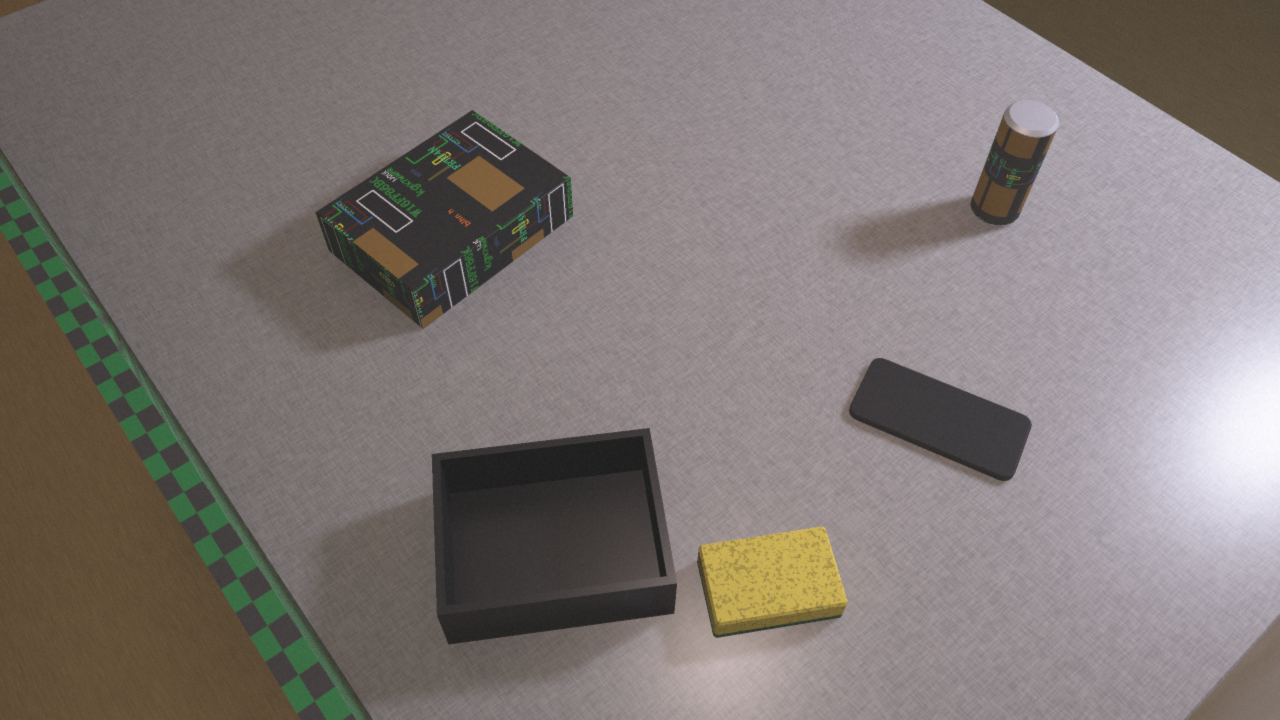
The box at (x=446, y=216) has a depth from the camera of 40.7 in.
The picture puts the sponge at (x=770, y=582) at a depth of 33.1 in.
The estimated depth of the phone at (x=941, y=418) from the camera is 37.8 in.
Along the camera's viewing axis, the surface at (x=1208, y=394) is 38.9 in out.
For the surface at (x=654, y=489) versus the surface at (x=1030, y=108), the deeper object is the surface at (x=1030, y=108).
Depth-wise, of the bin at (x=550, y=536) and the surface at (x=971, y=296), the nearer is the bin at (x=550, y=536).
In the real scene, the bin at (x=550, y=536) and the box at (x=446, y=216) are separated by 13.7 in, point to point.
